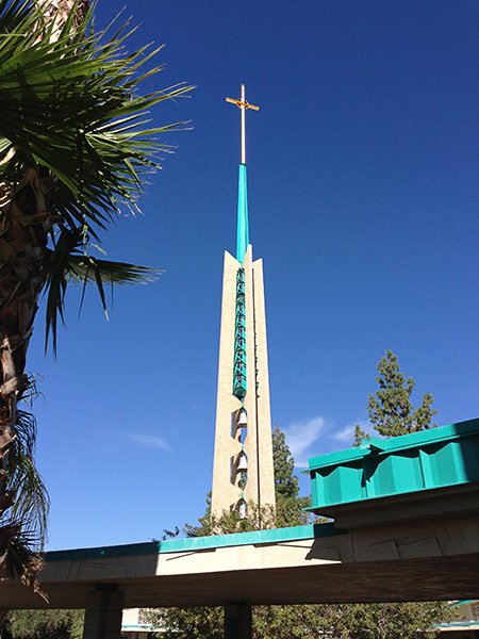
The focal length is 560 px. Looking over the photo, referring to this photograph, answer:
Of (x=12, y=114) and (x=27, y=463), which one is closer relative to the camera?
(x=12, y=114)

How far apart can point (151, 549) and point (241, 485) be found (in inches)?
936

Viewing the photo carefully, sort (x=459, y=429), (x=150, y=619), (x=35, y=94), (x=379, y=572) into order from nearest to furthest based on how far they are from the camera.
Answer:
(x=35, y=94)
(x=459, y=429)
(x=379, y=572)
(x=150, y=619)

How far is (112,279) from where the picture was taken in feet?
28.4

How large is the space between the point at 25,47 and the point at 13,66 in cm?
39

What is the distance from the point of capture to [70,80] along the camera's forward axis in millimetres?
5602

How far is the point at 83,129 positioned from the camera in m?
6.00

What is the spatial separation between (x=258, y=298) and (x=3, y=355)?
3301 centimetres

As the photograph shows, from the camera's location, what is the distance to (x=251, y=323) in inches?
1455

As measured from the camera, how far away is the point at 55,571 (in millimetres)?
14203

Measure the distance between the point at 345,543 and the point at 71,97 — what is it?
8753mm

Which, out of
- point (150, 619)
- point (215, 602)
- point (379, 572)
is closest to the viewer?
point (379, 572)

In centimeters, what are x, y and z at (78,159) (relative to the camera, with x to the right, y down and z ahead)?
(-174, -173, 602)

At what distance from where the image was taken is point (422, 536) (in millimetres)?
9453

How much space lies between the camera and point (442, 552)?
29.9 feet

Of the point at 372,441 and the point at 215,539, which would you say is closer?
the point at 372,441

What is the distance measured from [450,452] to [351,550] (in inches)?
111

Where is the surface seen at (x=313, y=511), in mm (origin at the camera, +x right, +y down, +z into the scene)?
(1357, 3524, 10242)

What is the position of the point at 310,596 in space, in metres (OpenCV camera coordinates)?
(2.18, 8.56, 17.23)

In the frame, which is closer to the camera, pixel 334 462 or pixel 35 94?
pixel 35 94

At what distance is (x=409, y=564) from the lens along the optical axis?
35.3ft

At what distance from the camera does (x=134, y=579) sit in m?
14.0

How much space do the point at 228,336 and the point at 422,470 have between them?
2682cm
